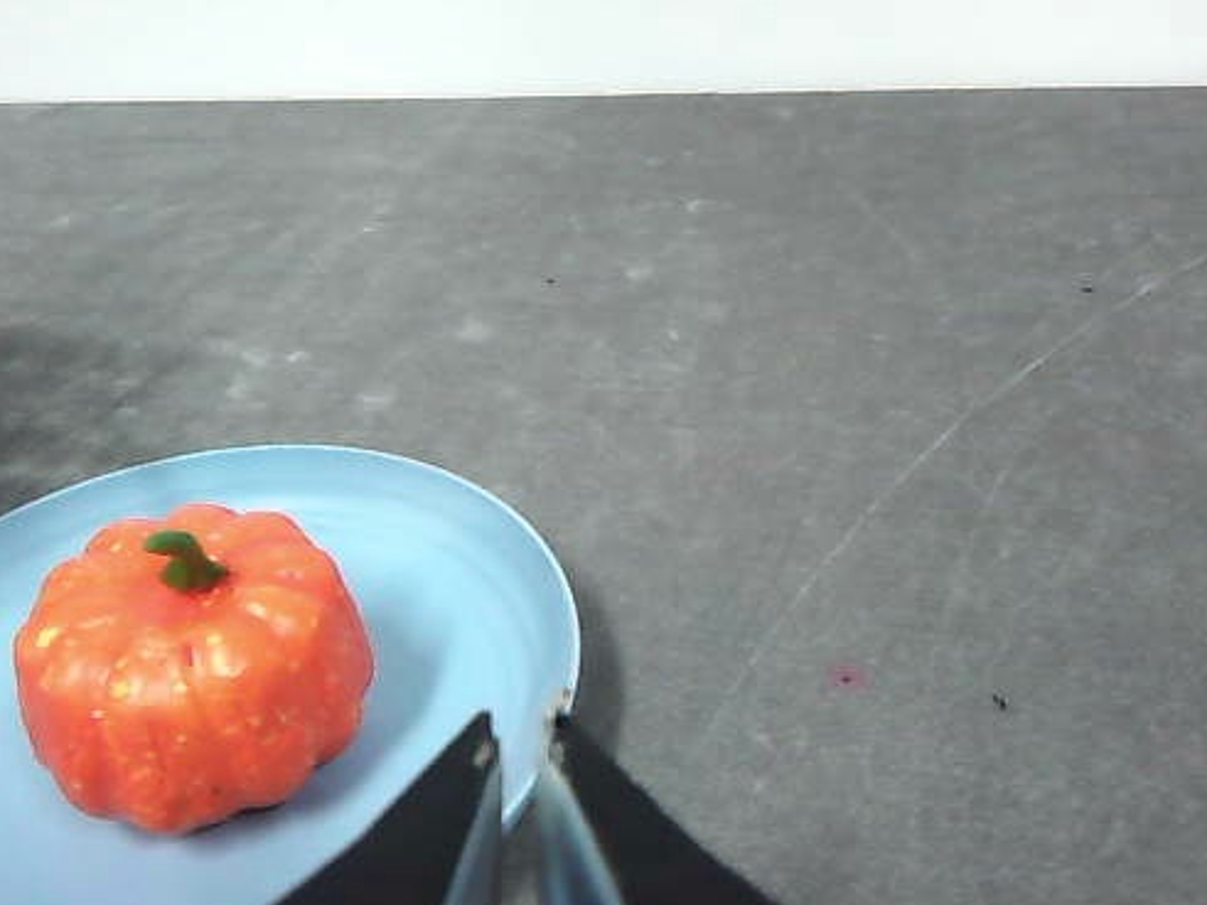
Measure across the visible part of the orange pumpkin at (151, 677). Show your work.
Physical size ≈ 7.6 cm
Endpoints: (22, 718), (357, 612)
Size in pixels = sqrt((357 - 22)^2 + (718 - 612)^2) = 351 px
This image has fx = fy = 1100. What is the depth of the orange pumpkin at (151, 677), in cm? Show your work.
Depth = focal length * physical size / size in pixels = 1100 * 7.6 / 351 = 23.8 cm
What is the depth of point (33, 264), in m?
0.561
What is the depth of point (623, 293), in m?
0.487
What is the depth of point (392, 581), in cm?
33.1
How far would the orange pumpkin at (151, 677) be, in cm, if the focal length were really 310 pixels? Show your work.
Depth = focal length * physical size / size in pixels = 310 * 7.6 / 351 = 6.7 cm
